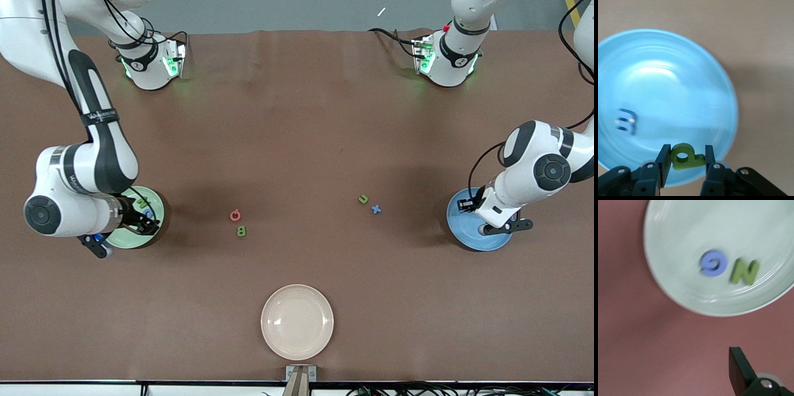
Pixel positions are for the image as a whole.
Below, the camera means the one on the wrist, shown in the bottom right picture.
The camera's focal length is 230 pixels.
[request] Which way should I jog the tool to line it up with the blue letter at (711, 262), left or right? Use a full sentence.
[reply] To center on the blue letter at (711, 262), the arm must translate right.
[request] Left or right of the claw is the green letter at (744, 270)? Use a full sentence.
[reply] Measured against the claw, the green letter at (744, 270) lies right.
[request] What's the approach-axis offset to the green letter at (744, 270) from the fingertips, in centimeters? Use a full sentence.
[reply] The along-axis distance from the fingertips to the green letter at (744, 270) works out to 11.1cm.
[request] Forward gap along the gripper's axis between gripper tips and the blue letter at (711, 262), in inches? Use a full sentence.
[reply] Only counting the approach direction, the blue letter at (711, 262) is forward of the fingertip plane by 4.1in.
